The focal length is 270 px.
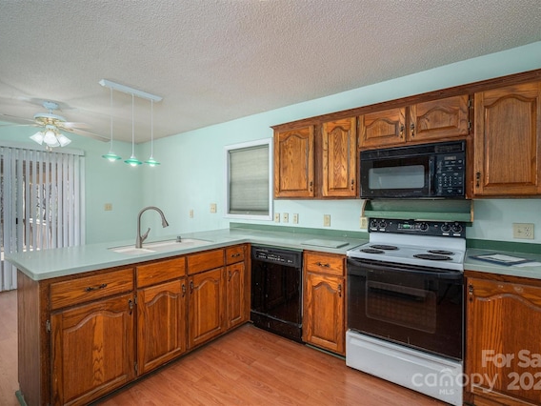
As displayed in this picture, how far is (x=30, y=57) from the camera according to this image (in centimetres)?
210

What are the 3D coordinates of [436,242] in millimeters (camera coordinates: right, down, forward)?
(1339, 318, 2110)

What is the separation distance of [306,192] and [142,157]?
12.8 feet

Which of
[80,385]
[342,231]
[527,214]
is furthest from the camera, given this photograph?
[342,231]

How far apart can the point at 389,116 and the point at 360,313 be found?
1571 mm

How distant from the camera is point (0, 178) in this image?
12.5 ft

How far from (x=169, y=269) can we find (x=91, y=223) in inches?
140

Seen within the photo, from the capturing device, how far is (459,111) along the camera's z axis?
1847mm

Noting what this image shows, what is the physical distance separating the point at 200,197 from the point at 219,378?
2.72 meters

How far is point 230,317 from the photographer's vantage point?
257 centimetres

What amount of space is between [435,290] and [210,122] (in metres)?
3.37

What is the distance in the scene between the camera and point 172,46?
194 cm

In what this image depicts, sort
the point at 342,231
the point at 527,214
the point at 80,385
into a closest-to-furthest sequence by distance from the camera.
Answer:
1. the point at 80,385
2. the point at 527,214
3. the point at 342,231

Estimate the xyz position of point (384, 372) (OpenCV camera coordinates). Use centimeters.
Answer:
(82, 122, 190)

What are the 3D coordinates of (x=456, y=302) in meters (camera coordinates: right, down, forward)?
(1.17, 0.62, 1.64)

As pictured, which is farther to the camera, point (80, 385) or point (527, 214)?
point (527, 214)

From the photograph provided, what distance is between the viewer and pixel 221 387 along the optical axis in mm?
1882

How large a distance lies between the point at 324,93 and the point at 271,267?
188cm

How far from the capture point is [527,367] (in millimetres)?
1485

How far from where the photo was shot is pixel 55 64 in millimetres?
2204

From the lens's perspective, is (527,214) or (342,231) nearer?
(527,214)

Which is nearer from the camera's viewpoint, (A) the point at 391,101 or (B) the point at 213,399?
(B) the point at 213,399

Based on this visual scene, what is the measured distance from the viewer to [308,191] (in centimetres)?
261
